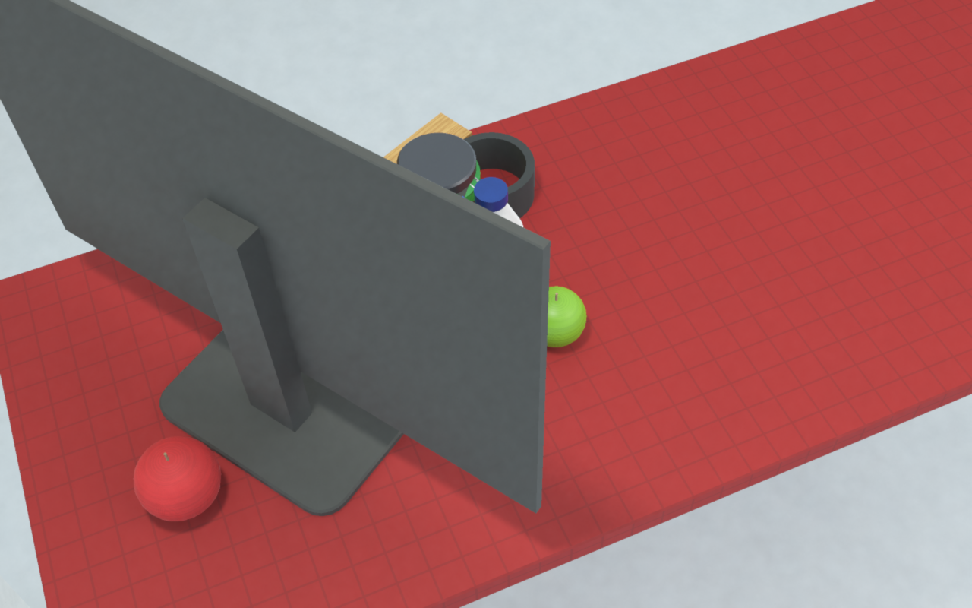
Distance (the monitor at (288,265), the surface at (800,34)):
31.4 inches
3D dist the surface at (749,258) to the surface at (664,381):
7.1 inches
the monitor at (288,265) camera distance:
34.2 inches
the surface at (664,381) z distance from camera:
42.8 inches
